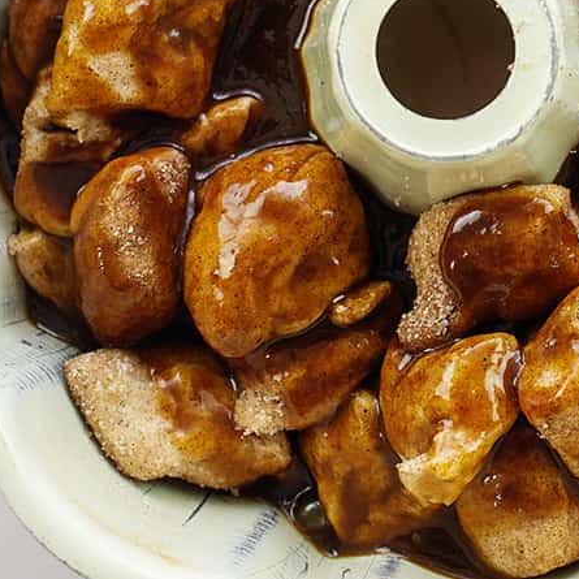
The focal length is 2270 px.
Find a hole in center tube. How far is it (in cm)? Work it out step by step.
Location: (444, 51)
Edge pixels: (397, 99), (492, 0)
Span in pixels = √((492 - 397)² + (99 - 0)²) = 137 px
Actual span ≈ 3.0 cm
Depth = focal length · actual span / span in pixels = 2270 · 3.0 / 137 = 49.7 cm
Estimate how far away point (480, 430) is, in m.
0.44
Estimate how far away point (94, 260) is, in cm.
44.3
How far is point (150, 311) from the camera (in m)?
0.45
